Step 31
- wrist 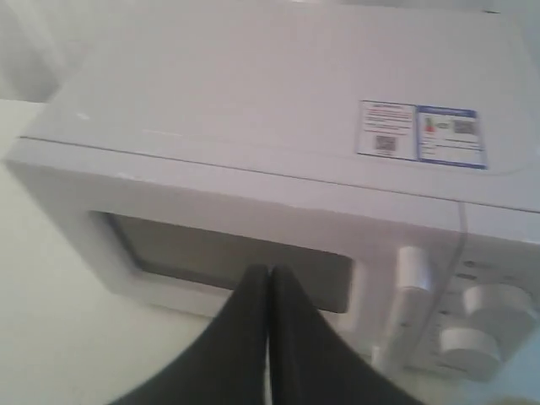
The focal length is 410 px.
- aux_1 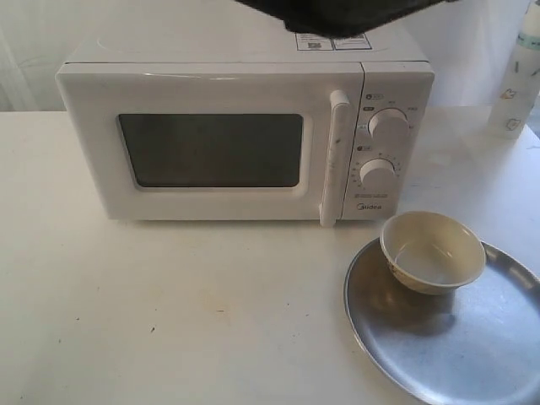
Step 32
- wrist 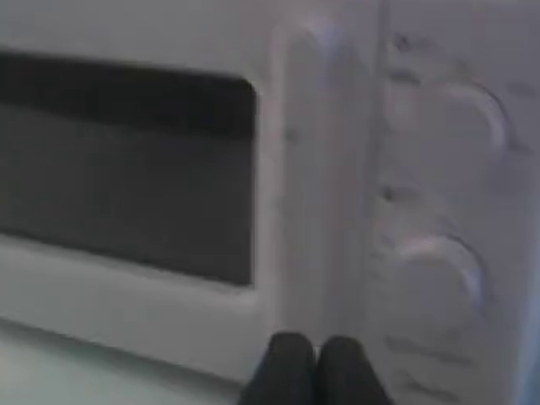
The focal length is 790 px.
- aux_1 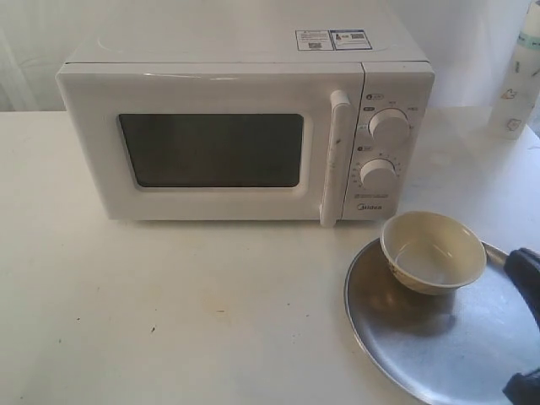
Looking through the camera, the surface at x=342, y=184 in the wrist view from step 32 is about 36 centimetres away.
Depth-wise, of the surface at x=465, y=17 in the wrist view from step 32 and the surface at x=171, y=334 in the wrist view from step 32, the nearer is the surface at x=465, y=17 in the wrist view from step 32.
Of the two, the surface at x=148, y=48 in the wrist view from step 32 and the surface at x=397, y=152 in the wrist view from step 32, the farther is the surface at x=148, y=48 in the wrist view from step 32.
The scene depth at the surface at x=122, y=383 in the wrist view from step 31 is 46 centimetres.
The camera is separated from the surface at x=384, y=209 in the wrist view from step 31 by 27 centimetres.
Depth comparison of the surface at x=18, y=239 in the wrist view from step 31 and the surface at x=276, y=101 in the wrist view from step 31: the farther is the surface at x=18, y=239 in the wrist view from step 31.
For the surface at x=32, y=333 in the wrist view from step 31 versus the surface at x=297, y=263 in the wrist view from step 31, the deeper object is the surface at x=32, y=333 in the wrist view from step 31.
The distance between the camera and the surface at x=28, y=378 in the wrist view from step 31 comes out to 48 centimetres.
